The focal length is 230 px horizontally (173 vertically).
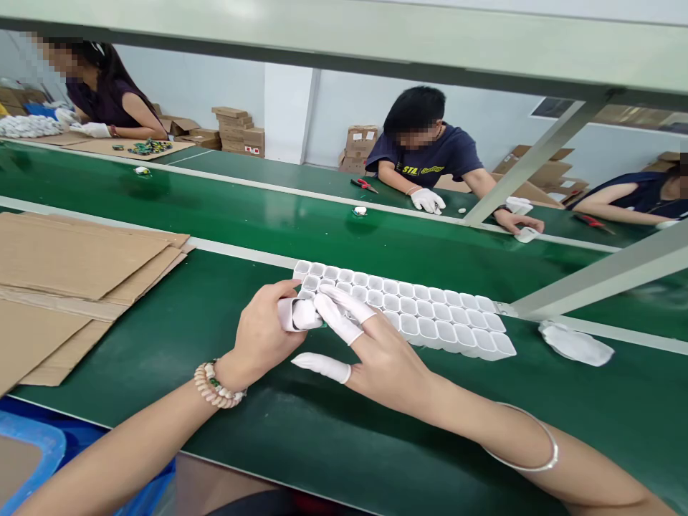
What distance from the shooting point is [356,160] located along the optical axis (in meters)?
2.70

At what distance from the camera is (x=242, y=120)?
261.9cm

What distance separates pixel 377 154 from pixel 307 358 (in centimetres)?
112.5

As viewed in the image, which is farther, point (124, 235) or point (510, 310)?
point (510, 310)

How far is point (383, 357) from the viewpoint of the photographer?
0.18m

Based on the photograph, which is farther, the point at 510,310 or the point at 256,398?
the point at 510,310

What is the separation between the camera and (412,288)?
446 mm

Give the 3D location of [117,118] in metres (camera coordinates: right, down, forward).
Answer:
(-1.043, -0.859, 0.886)

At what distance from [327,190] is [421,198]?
33.2 centimetres

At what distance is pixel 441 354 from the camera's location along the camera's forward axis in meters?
0.39

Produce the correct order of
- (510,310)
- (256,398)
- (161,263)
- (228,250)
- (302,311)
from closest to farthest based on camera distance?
1. (302,311)
2. (256,398)
3. (161,263)
4. (228,250)
5. (510,310)

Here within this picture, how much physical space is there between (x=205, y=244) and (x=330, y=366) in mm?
425

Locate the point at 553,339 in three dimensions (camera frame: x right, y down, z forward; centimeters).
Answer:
(35.3, 18.7, 46.5)

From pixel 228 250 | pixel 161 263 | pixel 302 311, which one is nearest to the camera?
pixel 302 311

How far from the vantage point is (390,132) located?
939mm

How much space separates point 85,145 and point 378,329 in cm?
134.5

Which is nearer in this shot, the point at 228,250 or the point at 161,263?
the point at 161,263

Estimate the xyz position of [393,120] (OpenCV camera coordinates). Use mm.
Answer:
(170, -660, 876)

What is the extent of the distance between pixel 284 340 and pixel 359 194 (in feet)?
2.64

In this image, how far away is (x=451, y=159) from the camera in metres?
1.03

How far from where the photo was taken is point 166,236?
0.43m

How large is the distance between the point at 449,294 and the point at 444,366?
156mm

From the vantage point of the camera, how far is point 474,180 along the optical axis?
0.97 m
